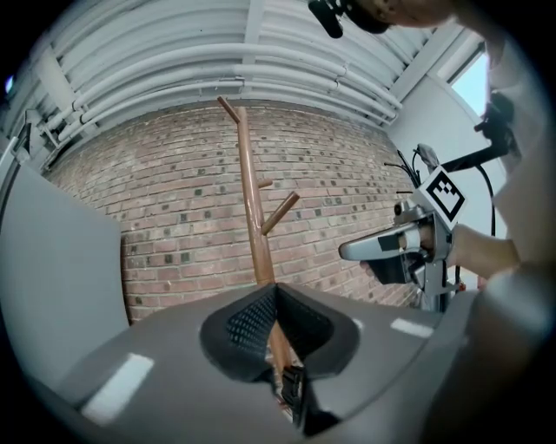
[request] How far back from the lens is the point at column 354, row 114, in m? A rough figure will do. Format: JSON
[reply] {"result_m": 1.16}
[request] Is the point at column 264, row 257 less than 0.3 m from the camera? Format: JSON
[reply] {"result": true}
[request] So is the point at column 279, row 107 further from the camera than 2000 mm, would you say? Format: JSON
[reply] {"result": false}
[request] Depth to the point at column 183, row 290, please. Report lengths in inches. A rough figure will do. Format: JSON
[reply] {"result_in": 17}
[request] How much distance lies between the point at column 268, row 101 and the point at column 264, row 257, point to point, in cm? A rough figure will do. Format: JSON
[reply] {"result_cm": 129}
